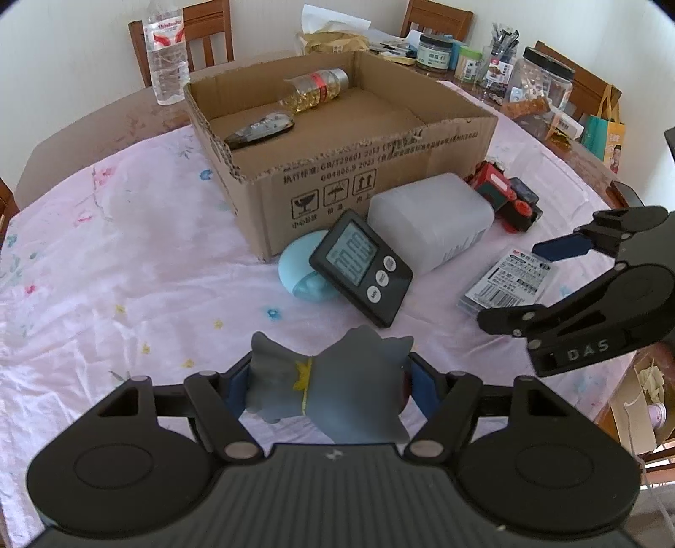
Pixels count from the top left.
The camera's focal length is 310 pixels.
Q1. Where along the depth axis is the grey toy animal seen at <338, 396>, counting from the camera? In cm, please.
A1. ~11.7 centimetres

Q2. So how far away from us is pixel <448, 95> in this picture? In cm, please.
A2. ~27.7 centimetres

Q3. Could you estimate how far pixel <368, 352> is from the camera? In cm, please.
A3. ~12.6 centimetres

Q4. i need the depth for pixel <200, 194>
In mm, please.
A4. ~264 millimetres

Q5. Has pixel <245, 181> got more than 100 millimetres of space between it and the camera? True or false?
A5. true

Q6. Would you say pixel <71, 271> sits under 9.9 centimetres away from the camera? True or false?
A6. false

